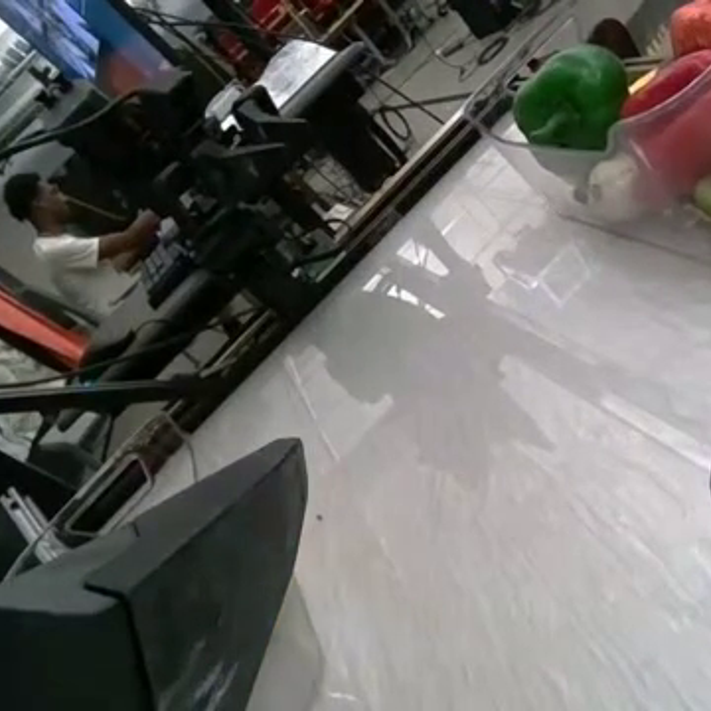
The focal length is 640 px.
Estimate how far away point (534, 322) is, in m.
0.437
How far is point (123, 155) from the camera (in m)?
0.595
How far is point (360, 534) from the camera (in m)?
0.409
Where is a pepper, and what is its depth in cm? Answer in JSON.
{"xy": [567, 105], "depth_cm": 41.4}
